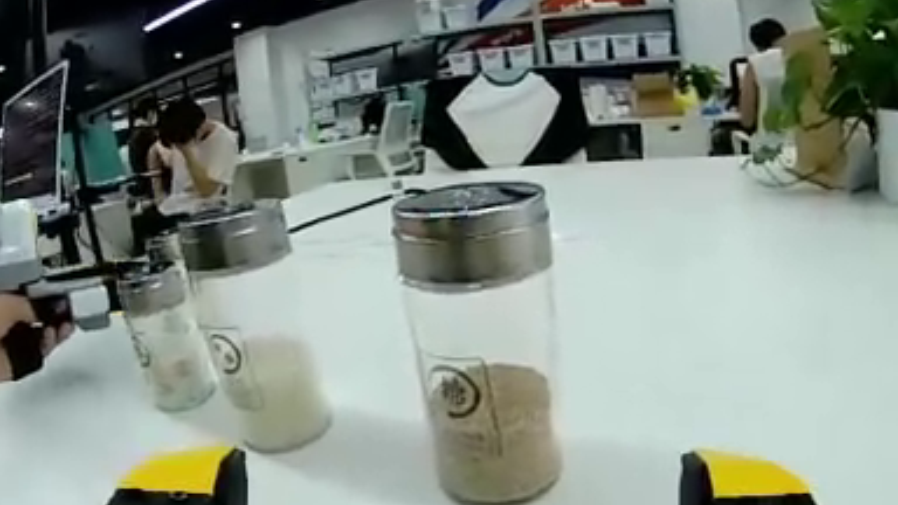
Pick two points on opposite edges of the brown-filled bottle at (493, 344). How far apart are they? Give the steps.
Physical span: about 4.8 cm
Edges: (414, 351), (552, 339)
Span in pixels = sqrt((552 - 414)^2 + (351 - 339)^2) = 139 px
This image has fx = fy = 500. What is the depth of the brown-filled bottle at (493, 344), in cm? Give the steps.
Distance = focal length * physical span / span in pixels = 500 * 4.8 / 139 = 17.3 cm
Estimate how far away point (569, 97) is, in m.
1.293
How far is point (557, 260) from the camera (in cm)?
47.3
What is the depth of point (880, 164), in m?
0.493
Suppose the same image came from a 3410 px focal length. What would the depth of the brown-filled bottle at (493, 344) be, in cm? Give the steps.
Distance = focal length * physical span / span in pixels = 3410 * 4.8 / 139 = 117.8 cm
